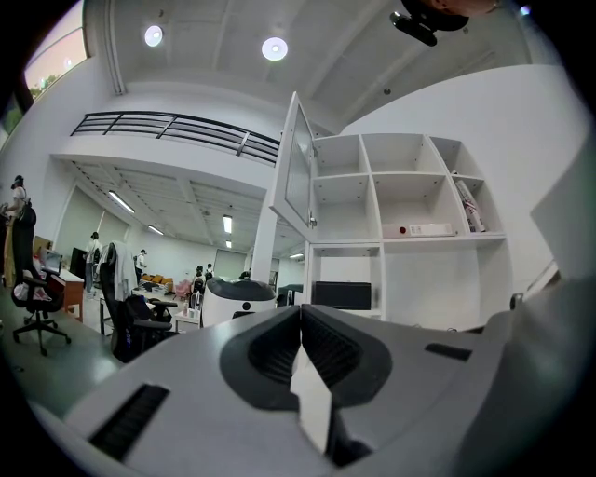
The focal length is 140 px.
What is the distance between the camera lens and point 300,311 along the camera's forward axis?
0.339 ft

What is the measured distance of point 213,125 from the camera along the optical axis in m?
2.006

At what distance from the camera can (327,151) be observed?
0.813 metres

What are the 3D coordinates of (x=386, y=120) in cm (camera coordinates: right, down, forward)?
(107.7, -144.5, 124.1)

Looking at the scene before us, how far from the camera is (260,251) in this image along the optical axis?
1.778m

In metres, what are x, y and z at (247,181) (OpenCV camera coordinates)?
(-0.751, -0.845, 1.907)

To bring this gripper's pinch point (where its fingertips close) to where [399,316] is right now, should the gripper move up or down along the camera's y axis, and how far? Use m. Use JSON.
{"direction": "down", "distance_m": 0.391}

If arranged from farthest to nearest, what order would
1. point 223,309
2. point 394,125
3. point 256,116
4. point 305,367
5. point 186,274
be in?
point 186,274
point 256,116
point 394,125
point 223,309
point 305,367

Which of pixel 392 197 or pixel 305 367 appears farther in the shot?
pixel 392 197

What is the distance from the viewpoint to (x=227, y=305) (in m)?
0.783

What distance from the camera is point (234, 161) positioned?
1863 mm

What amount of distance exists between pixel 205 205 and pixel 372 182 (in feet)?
11.651

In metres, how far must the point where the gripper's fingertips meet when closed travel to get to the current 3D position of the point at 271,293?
0.983

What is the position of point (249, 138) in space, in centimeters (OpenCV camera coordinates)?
(-96.2, -195.9, 231.3)

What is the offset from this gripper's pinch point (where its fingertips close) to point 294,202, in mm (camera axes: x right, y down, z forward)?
(-20, -163, 306)

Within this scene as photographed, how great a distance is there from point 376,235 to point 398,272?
390 mm

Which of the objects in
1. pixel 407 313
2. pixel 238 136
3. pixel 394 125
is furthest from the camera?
pixel 238 136

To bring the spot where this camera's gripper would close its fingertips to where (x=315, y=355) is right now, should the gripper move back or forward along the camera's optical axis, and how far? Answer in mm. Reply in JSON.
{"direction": "back", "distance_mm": 21}

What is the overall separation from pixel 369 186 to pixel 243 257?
567.0 centimetres

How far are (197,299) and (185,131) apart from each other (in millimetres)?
2817

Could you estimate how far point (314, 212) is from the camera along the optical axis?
0.647 metres

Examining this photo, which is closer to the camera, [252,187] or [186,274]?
[252,187]

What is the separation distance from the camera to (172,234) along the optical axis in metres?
4.547

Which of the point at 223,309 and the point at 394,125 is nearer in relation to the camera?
the point at 223,309

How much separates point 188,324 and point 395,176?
2.319 meters

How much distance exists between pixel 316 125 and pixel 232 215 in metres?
3.305

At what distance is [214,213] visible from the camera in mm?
3248
